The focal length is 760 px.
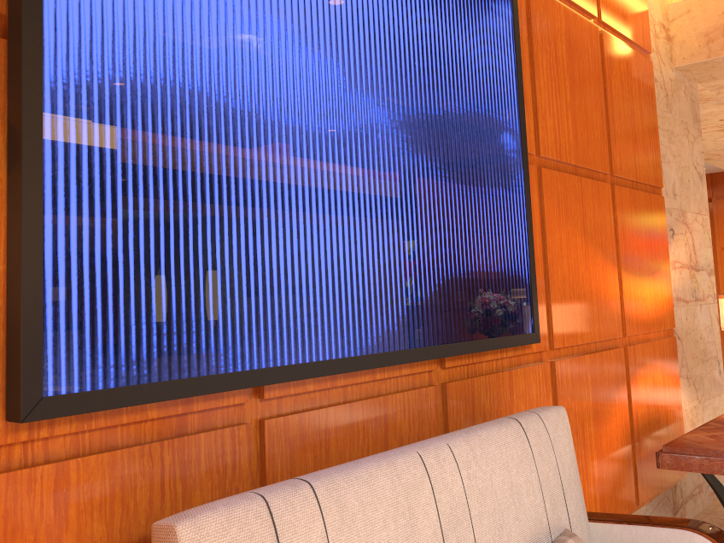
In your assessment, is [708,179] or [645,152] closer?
[645,152]

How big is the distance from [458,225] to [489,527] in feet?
3.10

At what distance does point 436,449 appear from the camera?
200 cm

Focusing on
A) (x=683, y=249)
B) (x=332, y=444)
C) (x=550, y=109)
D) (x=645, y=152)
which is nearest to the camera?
(x=332, y=444)

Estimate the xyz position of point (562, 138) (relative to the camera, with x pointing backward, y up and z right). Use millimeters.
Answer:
(-3306, 587, 886)

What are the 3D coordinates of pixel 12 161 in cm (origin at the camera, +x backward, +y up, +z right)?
(-139, 20, -65)

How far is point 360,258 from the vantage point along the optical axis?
2.10 meters

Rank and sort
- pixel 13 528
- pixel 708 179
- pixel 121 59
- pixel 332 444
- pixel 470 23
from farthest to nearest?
1. pixel 708 179
2. pixel 470 23
3. pixel 332 444
4. pixel 121 59
5. pixel 13 528

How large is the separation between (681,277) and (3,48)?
13.6 ft

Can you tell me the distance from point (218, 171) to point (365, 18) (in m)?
0.77

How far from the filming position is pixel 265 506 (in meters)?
1.54

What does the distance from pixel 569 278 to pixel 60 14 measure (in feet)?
7.86

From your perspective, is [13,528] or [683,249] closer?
[13,528]

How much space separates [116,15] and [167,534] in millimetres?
1025

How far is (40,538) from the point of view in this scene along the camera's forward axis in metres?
1.43

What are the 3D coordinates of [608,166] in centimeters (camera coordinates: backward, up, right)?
(-370, 52, 122)

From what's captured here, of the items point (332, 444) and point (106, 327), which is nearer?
point (106, 327)

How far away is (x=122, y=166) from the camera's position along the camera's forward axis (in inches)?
60.5

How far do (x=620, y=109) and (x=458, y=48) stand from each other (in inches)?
65.2

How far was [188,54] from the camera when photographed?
1.68 metres

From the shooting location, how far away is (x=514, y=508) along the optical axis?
85.2 inches

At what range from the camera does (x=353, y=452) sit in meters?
2.11

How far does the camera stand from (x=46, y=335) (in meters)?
1.40
